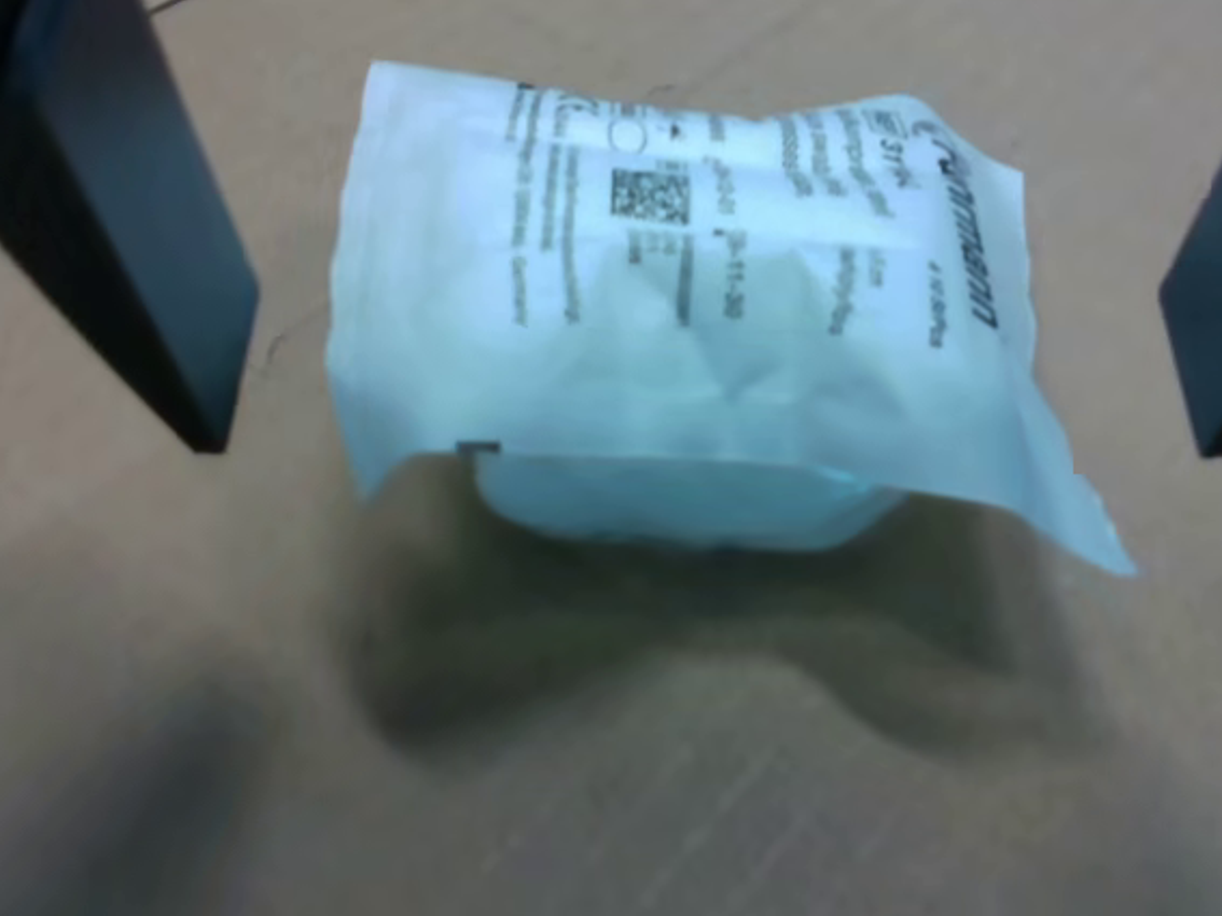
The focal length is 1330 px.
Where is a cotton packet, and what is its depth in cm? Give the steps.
Pixel: (695, 322)
Opposite edges: (330, 288), (1035, 336)
Apparent size = sqrt((1035 - 330)^2 + (336 - 288)^2) = 707 px
True size: about 7.8 cm
Depth = focal length * true size / apparent size = 1330 * 7.8 / 707 = 14.7 cm
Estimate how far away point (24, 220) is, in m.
0.090
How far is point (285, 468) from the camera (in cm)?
15.9
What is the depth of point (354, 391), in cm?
12.9
